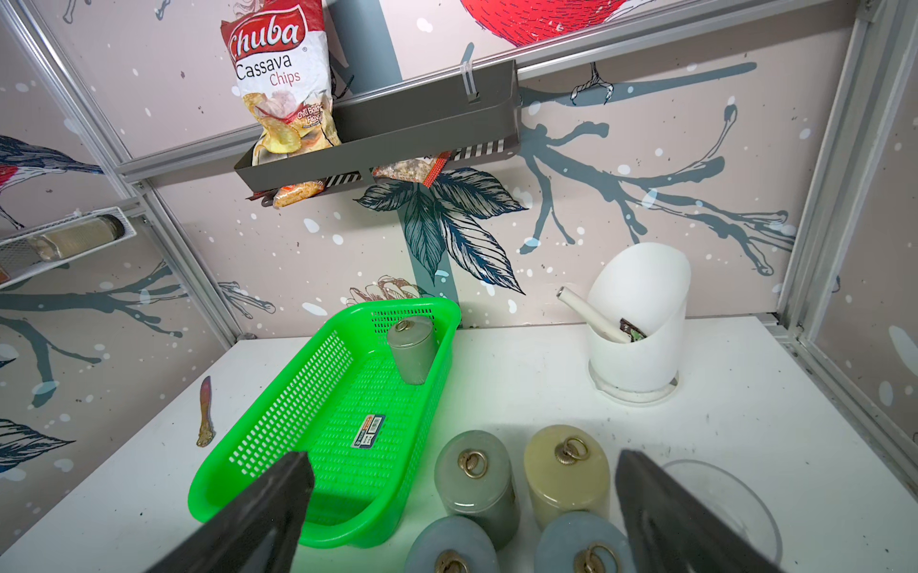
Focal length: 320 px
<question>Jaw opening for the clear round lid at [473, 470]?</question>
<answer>Roughly 77 millimeters.</answer>
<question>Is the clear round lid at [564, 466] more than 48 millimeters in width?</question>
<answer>Yes.</answer>
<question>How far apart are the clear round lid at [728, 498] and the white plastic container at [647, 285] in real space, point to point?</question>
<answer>Roughly 242 millimeters.</answer>
